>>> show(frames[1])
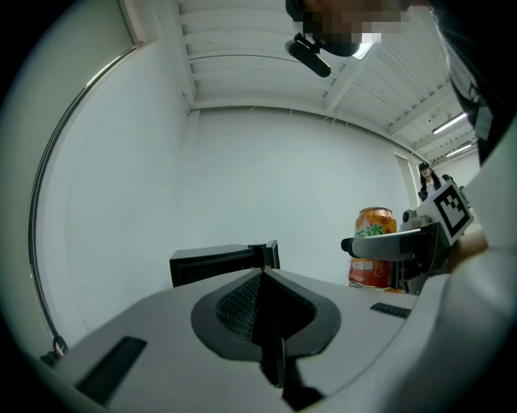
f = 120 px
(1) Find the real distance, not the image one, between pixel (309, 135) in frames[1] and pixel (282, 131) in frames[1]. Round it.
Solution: 38 centimeters
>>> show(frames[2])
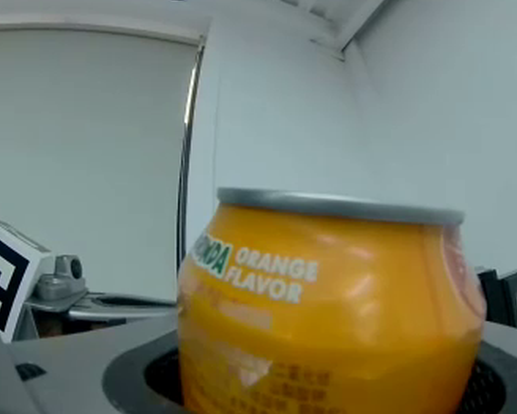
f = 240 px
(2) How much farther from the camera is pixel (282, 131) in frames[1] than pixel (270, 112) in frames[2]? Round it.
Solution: 22 centimeters
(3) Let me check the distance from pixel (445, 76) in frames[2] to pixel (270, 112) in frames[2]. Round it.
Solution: 93 centimeters
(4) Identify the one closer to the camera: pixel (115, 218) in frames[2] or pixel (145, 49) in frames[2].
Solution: pixel (115, 218) in frames[2]
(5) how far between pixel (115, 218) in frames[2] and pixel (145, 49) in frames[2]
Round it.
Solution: 104 centimeters
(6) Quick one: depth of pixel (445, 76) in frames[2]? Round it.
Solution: 85 centimeters
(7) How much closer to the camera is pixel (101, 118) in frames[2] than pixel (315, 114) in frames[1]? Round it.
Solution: 41 centimeters
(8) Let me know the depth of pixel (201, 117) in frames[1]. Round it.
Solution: 132 centimeters
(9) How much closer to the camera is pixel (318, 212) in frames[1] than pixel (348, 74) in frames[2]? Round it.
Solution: 21 centimeters
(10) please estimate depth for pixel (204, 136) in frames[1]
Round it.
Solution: 128 centimeters
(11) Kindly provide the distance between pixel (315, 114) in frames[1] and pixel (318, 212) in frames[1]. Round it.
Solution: 157 centimeters
